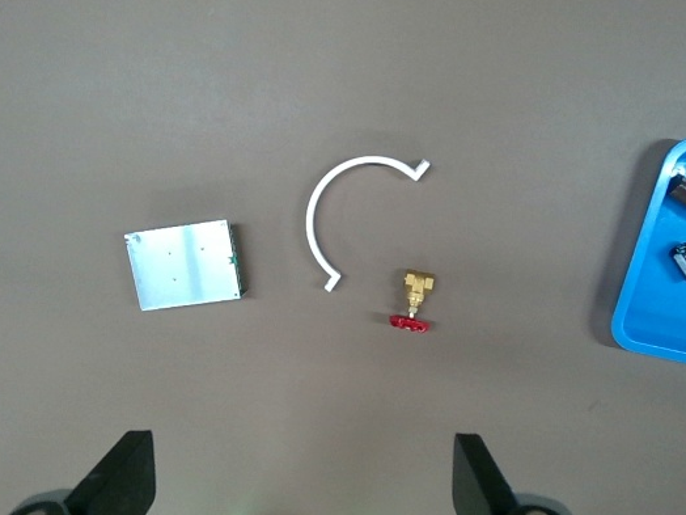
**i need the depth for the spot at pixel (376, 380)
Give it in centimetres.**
67.7cm.

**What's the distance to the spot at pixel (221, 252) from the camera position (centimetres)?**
61.7cm.

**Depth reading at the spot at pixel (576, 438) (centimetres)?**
68.3cm.

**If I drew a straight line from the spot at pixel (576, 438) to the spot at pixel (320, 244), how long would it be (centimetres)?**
43.5cm.

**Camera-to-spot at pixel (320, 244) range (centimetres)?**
64.9cm.

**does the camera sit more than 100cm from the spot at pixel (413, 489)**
No.

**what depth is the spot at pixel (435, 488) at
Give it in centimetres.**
70.1cm.

